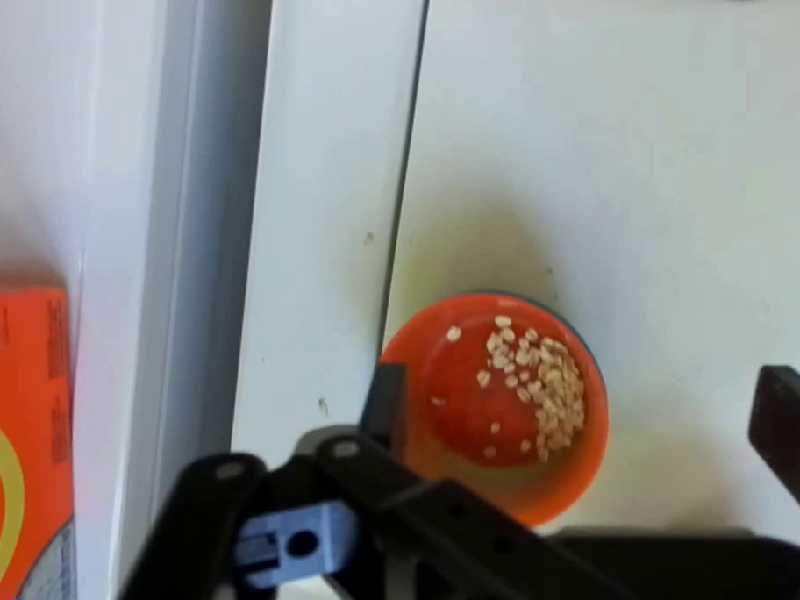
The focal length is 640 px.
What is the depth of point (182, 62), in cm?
39.5
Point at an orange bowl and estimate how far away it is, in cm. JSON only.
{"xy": [476, 396], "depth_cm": 36.1}
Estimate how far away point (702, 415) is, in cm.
36.5
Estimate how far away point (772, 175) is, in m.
0.35
